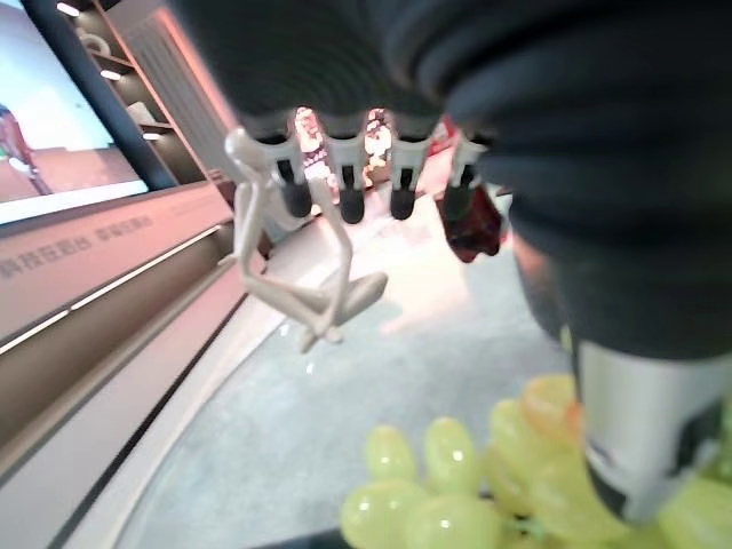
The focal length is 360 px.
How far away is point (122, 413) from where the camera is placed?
3.999 ft

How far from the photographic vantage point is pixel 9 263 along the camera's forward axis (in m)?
1.16

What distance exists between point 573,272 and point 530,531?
11.7 cm

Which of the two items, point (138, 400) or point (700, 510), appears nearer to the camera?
point (700, 510)

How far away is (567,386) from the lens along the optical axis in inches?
5.51

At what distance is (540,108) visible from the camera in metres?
0.05

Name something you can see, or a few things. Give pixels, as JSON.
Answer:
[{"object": "pale stepped wall", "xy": [103, 309]}]

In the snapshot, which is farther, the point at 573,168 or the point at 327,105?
the point at 327,105

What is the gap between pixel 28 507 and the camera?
0.89m

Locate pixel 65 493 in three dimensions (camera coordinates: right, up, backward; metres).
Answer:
(-0.853, -0.554, -0.975)

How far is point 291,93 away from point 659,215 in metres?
0.07

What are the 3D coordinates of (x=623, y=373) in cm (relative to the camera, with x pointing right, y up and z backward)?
(4.8, -1.5, -6.8)

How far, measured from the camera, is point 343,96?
0.08 meters

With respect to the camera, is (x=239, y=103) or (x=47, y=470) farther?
(x=47, y=470)

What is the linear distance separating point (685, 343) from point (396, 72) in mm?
68

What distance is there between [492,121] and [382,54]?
0.086ft

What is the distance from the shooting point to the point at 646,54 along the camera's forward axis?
4.0 centimetres

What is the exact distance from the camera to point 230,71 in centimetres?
7.5
